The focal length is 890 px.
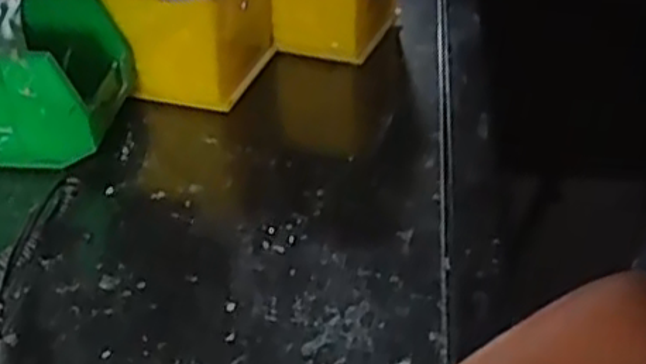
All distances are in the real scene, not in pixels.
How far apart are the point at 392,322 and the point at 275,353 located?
64mm

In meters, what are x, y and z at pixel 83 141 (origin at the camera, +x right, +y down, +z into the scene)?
(-0.156, -0.026, 0.576)

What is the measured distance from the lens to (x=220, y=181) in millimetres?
590

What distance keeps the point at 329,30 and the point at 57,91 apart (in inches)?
10.72

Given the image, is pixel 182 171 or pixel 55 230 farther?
pixel 182 171

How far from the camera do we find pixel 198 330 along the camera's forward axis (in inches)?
18.62

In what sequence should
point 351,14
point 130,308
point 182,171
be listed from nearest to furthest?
1. point 130,308
2. point 182,171
3. point 351,14

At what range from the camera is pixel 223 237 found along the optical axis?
53.4 centimetres

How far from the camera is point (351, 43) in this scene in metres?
0.774

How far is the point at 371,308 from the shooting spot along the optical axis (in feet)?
1.565

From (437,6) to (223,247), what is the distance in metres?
0.387

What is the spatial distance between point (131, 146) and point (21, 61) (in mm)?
100

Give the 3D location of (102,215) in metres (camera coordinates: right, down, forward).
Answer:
(-0.140, 0.021, 0.560)

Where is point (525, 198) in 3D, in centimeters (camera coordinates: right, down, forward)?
(27.5, 2.2, 122.5)

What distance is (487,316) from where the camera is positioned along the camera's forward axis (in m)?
0.478

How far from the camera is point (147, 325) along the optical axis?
0.474m

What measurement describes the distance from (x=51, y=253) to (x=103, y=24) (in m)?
0.193

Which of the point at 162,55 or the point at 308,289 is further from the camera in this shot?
the point at 162,55

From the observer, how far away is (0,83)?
0.568 metres

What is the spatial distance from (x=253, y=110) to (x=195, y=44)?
2.71 inches

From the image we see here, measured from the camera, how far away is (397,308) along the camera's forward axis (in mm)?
482

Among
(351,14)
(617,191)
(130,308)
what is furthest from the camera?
(617,191)

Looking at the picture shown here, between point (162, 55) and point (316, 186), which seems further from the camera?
point (162, 55)
